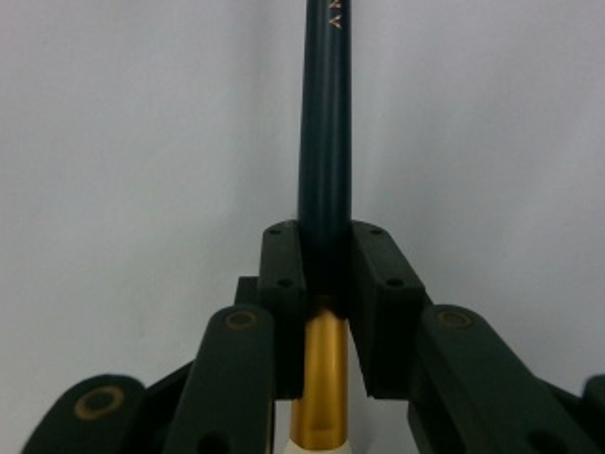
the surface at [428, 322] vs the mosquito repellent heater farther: not found
handle in view: yes
depth order the surface at [91, 190] vs the surface at [594, 411] - farther: the surface at [91, 190]
the surface at [498, 133] camera distance: 12cm
gold ferrule (x, y): [324, 377]
